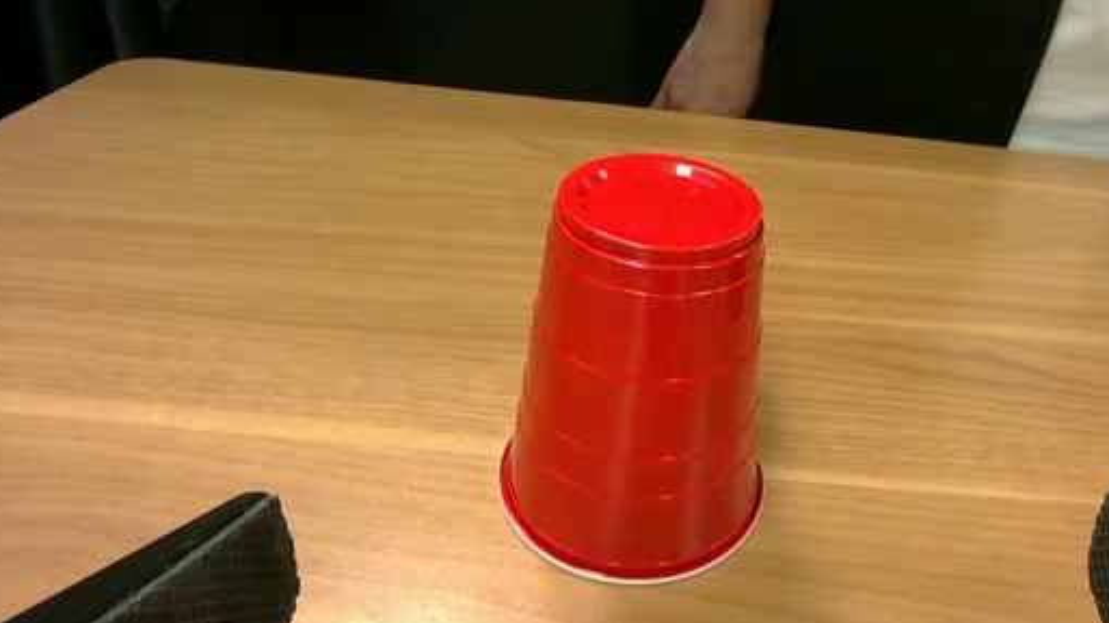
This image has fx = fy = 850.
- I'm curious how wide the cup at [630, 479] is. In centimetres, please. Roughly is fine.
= 7
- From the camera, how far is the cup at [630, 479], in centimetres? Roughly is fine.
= 25
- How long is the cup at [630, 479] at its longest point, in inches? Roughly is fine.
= 5
